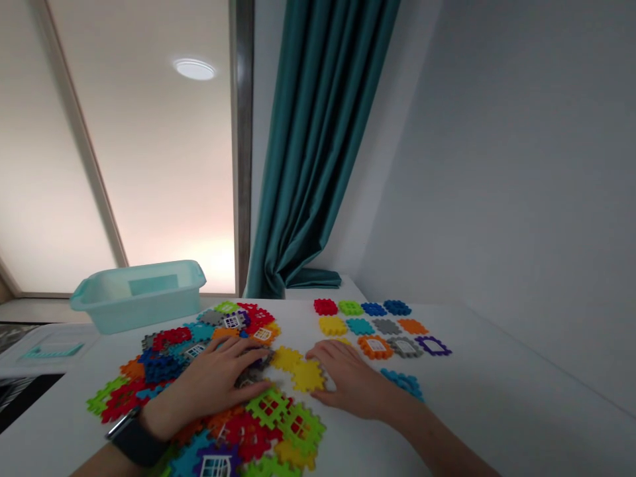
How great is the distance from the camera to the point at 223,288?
1405mm

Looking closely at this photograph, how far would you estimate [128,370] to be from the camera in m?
0.297

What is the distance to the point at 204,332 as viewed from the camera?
1.318 ft

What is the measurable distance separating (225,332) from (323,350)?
207 mm

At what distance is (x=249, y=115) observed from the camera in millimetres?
828

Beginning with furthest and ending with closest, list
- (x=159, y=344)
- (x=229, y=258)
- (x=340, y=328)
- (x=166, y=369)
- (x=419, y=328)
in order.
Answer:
1. (x=229, y=258)
2. (x=419, y=328)
3. (x=340, y=328)
4. (x=159, y=344)
5. (x=166, y=369)

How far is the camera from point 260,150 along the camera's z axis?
91.5 cm

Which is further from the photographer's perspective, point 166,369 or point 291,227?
point 291,227

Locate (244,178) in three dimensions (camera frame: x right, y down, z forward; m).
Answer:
(-0.356, -0.386, 0.945)

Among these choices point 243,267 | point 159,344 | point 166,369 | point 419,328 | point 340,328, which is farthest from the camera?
point 243,267

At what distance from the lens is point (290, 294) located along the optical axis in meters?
1.067

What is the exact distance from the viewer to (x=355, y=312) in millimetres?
567

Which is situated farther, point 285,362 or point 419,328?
point 419,328

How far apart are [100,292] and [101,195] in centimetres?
93.4

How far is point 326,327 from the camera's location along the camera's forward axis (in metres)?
0.482

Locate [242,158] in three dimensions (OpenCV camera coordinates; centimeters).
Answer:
(-34.8, -49.6, 90.2)

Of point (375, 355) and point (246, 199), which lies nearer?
point (375, 355)

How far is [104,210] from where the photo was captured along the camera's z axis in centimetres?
94.3

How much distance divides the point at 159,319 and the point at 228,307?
16.0cm

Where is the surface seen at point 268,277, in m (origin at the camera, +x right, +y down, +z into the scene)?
(-0.286, 0.296, 1.152)

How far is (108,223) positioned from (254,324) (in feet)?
4.133

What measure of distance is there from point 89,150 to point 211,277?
3.703ft

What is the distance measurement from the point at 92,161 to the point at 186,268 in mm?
968
